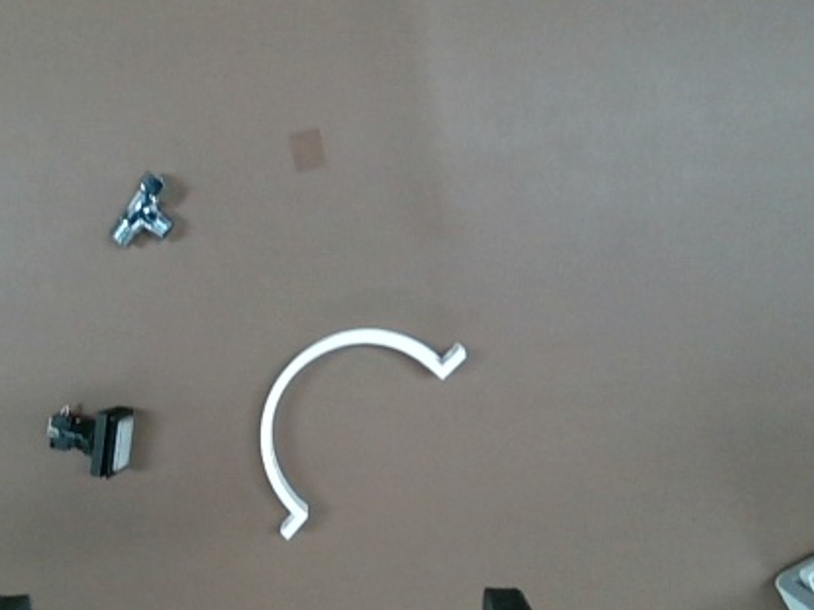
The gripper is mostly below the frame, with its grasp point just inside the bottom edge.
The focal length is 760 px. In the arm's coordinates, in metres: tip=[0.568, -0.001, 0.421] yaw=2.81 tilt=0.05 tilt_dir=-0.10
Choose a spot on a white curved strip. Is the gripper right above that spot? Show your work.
White curved strip: pixel (442, 365)
Going straight down, the gripper lands at: (322, 347)
Gap right in the picture ≈ 0.090 m
Gap up in the picture ≈ -0.015 m
Picture right, in the arm's axes = (cos(yaw), sin(yaw)) = (cos(2.81), sin(2.81)) = (-0.946, 0.326)
Picture up, in the arm's axes = (-sin(yaw), cos(yaw)) = (-0.326, -0.946)
Move = gap right × picture right + gap up × picture up = 0.090 × (-0.946, 0.326) + (-0.015) × (-0.326, -0.946) = (-0.080, 0.044) m
New position = tip + move = (0.568, -0.001) + (-0.080, 0.044) = (0.488, 0.043) m
Distance to move = √((-0.080)² + 0.044²) = 0.091 m
Lined up (within 0.02 m)? 0.091 ≥ 0.02, so no
